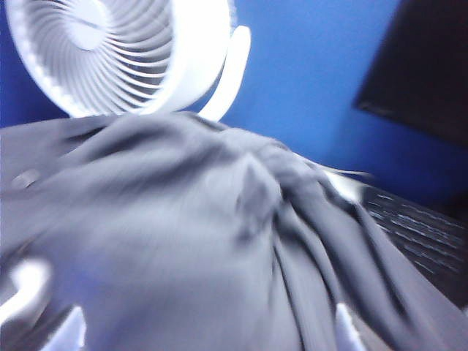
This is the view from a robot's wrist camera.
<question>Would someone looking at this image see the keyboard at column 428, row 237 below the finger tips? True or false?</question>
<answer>false</answer>
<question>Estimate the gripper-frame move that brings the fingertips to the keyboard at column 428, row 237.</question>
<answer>23.9 centimetres to the right / 18.6 centimetres down / 26.2 centimetres forward</answer>
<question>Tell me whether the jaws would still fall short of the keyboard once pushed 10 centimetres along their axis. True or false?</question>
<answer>true</answer>
